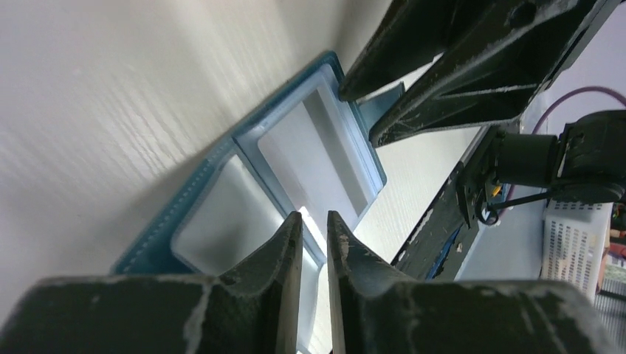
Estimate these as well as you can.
Input: I want to know how far pixel <590, 231> is from the camera. Measure in m. Number only.
Output: 0.634
Input: Let me check the distance from pixel <590, 231> to pixel <176, 184>. Measure in m. Number only.
Output: 0.794
Input: Give me the depth of pixel <576, 273>. Measure in m. Number only.
Output: 0.709
Input: Which sits closer to the camera, pixel <416, 138> or pixel <176, 184>, in this frame?
Output: pixel <176, 184>
Input: Calculate the distance from pixel <416, 138> to pixel <327, 26>. Measure in m. Number only.
Output: 0.130
